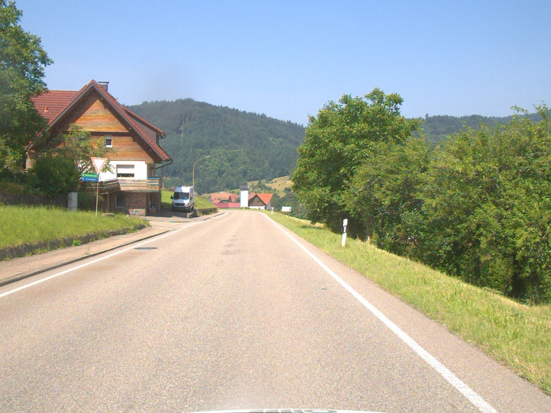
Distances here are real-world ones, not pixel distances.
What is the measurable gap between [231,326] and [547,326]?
394cm

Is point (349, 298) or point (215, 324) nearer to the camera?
point (215, 324)

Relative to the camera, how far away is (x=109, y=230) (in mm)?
24270

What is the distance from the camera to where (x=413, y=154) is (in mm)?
23988

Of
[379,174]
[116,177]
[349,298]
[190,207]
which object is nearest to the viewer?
[349,298]

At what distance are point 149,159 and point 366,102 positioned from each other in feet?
80.9

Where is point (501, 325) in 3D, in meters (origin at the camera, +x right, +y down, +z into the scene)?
(2.84, 1.44, 7.08)

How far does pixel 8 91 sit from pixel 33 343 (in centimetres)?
2613

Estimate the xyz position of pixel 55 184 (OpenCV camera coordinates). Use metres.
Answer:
(-13.84, -1.33, 34.68)

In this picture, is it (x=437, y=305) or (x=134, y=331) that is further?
(x=437, y=305)

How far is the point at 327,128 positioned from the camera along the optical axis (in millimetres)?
31625

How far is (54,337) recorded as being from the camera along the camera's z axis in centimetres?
620

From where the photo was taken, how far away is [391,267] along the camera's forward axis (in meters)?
13.1

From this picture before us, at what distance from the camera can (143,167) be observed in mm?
51882

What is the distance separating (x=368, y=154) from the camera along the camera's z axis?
30723 millimetres

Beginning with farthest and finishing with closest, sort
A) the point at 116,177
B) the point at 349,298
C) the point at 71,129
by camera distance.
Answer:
the point at 116,177, the point at 71,129, the point at 349,298

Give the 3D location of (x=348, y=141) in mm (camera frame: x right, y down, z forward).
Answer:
(4228, -3566, 32295)

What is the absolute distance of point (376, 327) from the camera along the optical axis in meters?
7.07

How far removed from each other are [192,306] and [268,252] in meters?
9.59

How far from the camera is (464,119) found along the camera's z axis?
16508mm

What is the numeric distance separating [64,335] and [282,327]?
2569 millimetres

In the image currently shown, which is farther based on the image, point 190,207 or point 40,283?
point 190,207

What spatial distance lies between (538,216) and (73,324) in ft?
38.5
